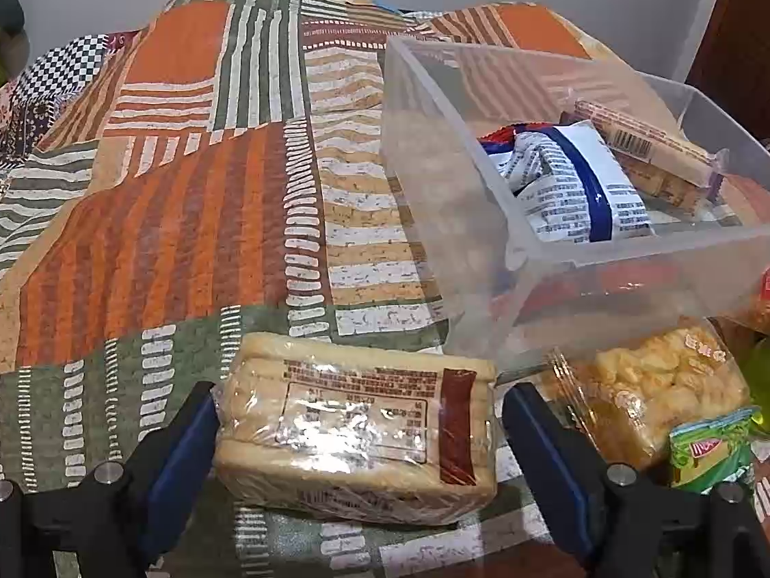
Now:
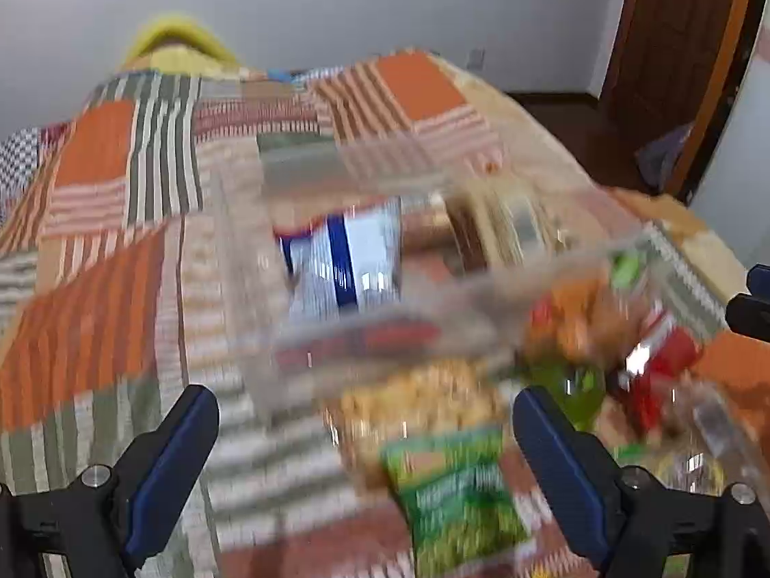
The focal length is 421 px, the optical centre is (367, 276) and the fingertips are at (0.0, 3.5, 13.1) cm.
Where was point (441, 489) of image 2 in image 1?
[717, 481]
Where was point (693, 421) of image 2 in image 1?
out of view
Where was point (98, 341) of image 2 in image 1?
[186, 253]
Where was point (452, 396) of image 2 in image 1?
[711, 371]
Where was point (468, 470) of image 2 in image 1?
[733, 460]
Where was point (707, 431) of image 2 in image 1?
out of view
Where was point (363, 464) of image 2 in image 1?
[634, 451]
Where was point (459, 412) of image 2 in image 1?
[721, 392]
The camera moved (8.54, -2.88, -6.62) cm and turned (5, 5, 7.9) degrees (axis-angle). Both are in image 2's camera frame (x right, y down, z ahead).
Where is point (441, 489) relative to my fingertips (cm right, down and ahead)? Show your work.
Match in image 1: (717, 481)
Lens distortion: too large to triangulate
Depth ≈ 16.0 cm
Right of the camera ≈ 3.1 cm
Down from the camera ≈ 9.0 cm
Offset = (right, down, depth) - fingertips = (3.1, 9.0, 16.0) - (0.0, 3.5, 13.1) = (3.1, 5.5, 2.9) cm
Between the fingers? no
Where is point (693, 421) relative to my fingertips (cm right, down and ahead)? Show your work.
Match in image 1: out of view, so can't triangulate
Depth ≈ 17.0 cm
Right of the camera ≈ 17.9 cm
Down from the camera ≈ 8.0 cm
Offset = (right, down, depth) - fingertips = (17.9, 8.0, 17.0) - (0.0, 3.5, 13.1) = (17.9, 4.5, 3.9) cm
Between the fingers? no
